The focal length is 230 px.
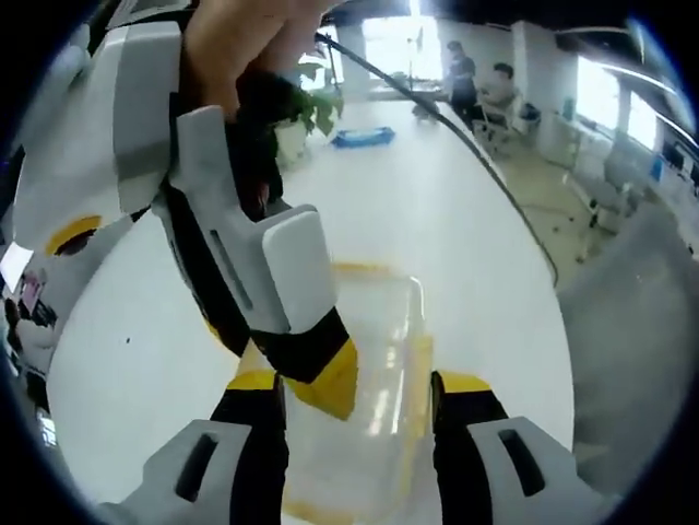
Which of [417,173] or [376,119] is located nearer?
[417,173]

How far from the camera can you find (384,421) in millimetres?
154

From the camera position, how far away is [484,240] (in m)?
0.281

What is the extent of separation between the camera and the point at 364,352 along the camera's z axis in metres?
0.201

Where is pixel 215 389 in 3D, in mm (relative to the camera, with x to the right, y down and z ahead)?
(-146, 132, 181)

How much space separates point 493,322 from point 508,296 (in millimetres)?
41

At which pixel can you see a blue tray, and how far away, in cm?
(364, 137), 58.9 cm

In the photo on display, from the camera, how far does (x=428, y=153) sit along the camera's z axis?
1.681 feet

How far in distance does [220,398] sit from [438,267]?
28.1cm

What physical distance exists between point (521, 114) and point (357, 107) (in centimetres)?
255.6

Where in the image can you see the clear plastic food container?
(377, 372)

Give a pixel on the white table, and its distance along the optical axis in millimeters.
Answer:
(437, 219), 324 millimeters

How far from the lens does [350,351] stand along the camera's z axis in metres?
0.080

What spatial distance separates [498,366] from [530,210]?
6.444 feet

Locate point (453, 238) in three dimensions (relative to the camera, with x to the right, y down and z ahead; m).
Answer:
(0.130, -0.031, 0.290)

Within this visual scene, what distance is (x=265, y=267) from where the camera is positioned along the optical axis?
0.156 ft

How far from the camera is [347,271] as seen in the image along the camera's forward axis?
10.74 inches

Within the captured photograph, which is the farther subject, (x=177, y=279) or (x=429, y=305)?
(x=177, y=279)

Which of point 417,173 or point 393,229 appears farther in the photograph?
point 417,173

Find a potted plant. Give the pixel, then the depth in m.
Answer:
[306, 109], 0.508 m

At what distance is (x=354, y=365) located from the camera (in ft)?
0.271
